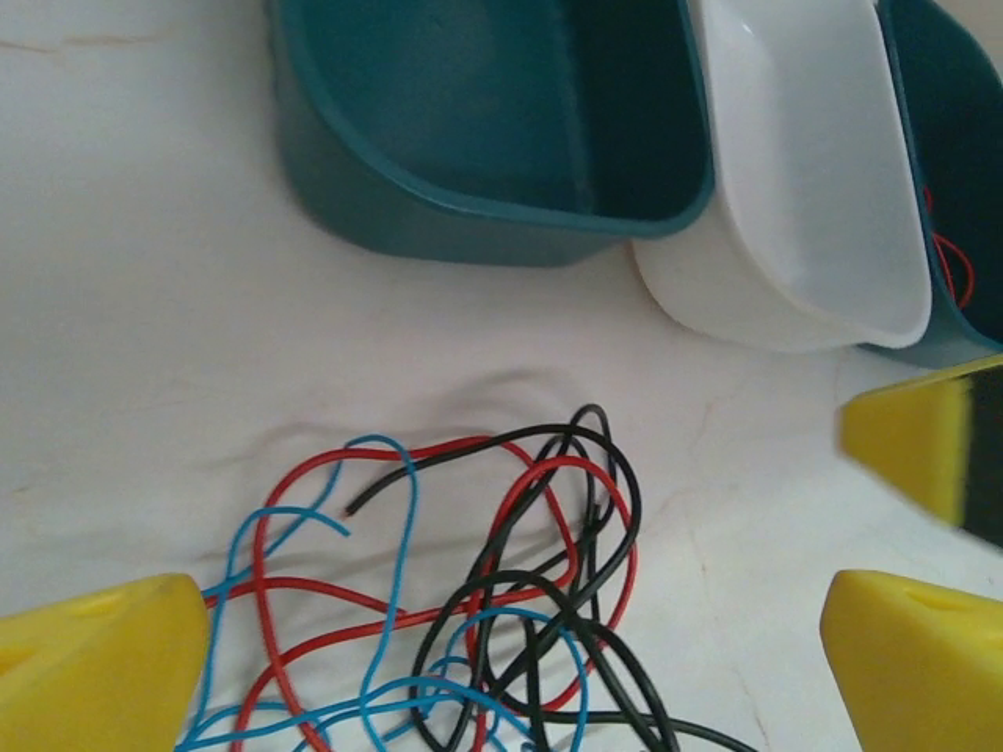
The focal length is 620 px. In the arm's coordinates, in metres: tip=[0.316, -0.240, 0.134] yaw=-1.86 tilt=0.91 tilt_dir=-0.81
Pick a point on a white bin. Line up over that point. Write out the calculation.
White bin: at (800, 188)
Spot straight below the gripper: (314, 587)
Offset right in the picture ~ 0.273 m
Offset up in the picture ~ 0.226 m
Picture right, in the arm's axes = (cos(yaw), sin(yaw)) = (cos(-1.86), sin(-1.86)) = (-0.285, -0.958)
Picture up, in the arm's axes = (-sin(yaw), cos(yaw)) = (0.958, -0.285)
Move = offset right * picture right + offset up * picture up = 0.273 * (-0.285, -0.958) + 0.226 * (0.958, -0.285) = (0.139, -0.326) m
Goal = tip + move = (0.316, -0.240) + (0.139, -0.326) = (0.455, -0.566) m
Distance to move = sqrt(0.139**2 + (-0.326)**2) = 0.354 m
Lined up to begin with (within 0.02 m)? 0.354 >= 0.02, so no
